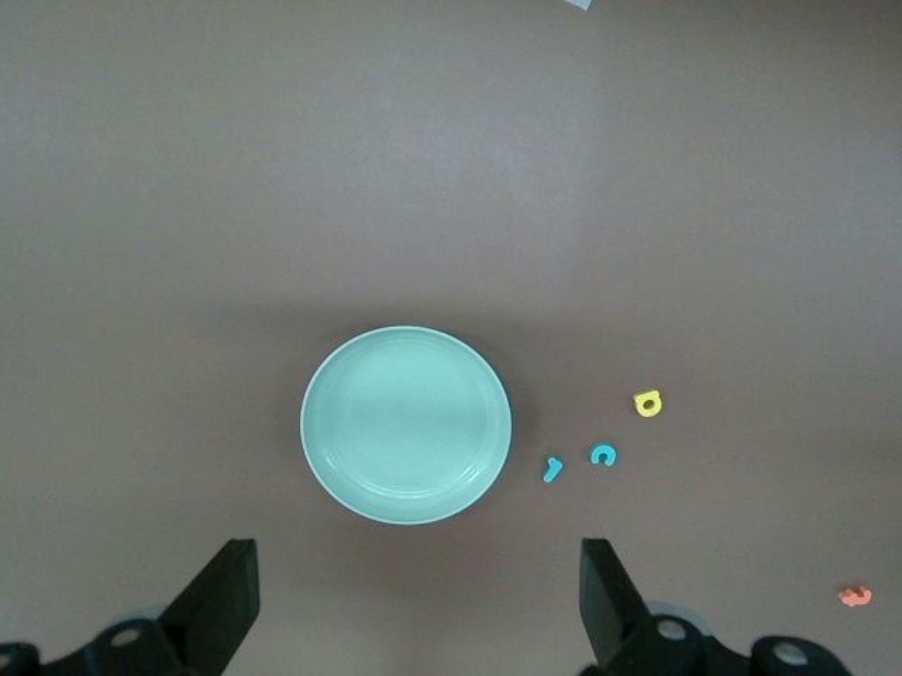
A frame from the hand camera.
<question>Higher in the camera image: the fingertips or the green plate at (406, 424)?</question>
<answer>the green plate at (406, 424)</answer>
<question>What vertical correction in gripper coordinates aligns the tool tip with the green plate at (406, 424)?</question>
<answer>49 millimeters down</answer>
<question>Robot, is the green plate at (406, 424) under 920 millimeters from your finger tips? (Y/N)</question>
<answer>Y</answer>
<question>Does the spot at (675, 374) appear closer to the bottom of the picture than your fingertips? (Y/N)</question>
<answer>N</answer>
